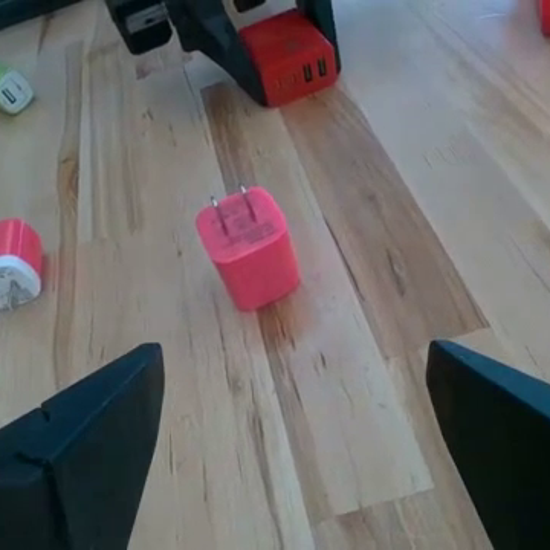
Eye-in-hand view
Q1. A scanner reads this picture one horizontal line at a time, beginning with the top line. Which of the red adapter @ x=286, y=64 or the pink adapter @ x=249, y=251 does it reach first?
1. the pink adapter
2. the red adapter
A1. 2. the red adapter

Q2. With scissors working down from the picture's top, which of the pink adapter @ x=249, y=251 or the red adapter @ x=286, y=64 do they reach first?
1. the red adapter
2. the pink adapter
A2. 1. the red adapter

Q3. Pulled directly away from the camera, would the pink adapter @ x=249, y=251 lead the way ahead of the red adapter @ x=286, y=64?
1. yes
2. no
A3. 2. no

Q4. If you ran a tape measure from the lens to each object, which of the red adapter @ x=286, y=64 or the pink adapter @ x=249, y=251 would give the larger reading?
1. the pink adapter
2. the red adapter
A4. 2. the red adapter

